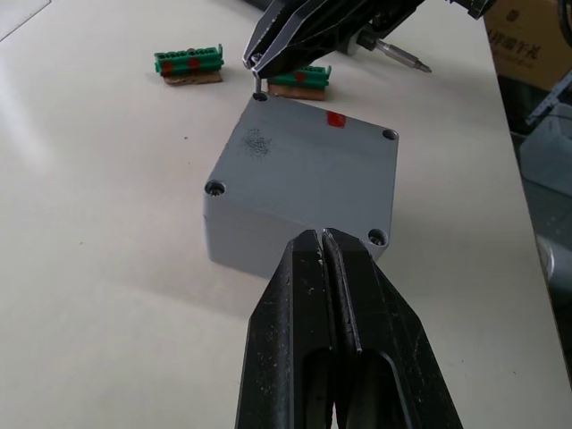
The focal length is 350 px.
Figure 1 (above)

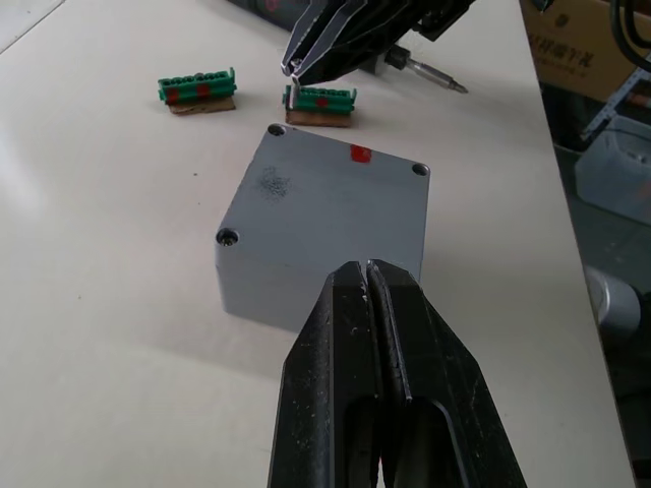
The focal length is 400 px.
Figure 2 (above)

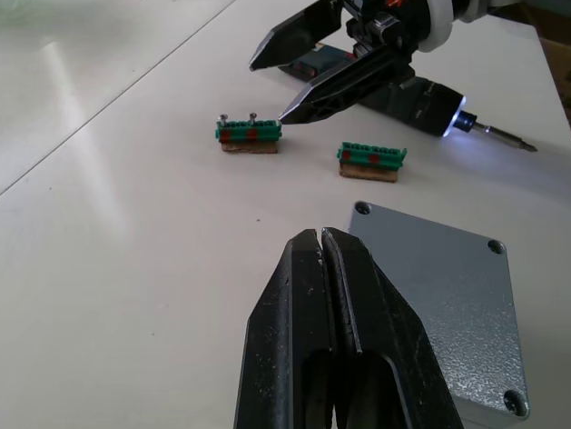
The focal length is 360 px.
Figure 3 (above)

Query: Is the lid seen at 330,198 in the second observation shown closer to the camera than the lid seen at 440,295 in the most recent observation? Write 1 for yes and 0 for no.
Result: 0
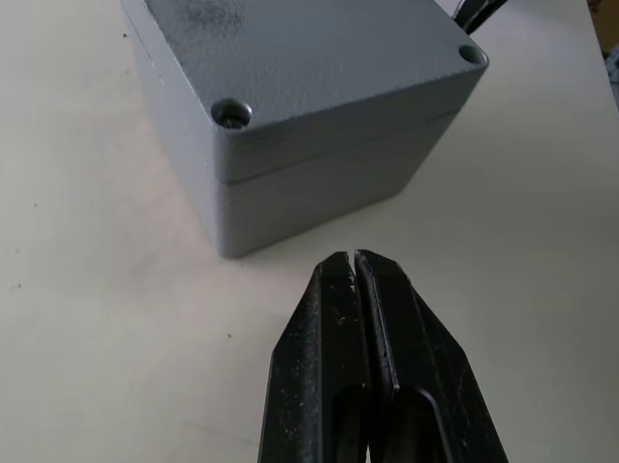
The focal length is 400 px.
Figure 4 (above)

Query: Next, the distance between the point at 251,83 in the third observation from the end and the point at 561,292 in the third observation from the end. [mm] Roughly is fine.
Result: 247 millimetres
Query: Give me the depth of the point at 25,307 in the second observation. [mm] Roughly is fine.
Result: 177 millimetres
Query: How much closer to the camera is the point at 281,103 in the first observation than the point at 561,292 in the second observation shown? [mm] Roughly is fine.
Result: 60 millimetres
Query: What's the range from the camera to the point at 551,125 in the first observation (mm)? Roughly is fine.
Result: 1195 millimetres
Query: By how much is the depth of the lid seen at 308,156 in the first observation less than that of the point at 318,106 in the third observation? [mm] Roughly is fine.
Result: 72 millimetres
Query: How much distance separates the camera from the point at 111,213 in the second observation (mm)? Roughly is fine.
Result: 211 millimetres
